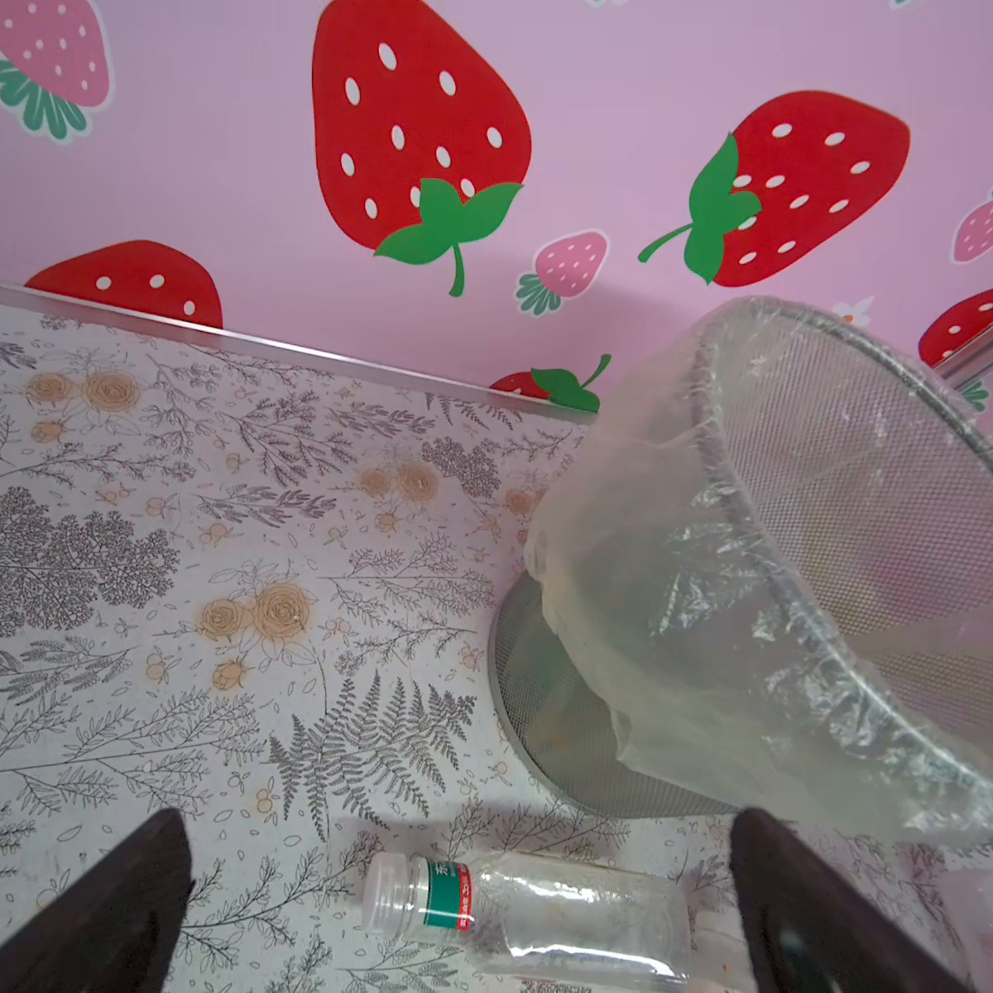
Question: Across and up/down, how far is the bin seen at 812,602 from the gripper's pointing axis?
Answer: 12.4 centimetres to the right and 2.9 centimetres down.

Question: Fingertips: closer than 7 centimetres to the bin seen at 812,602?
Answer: No.

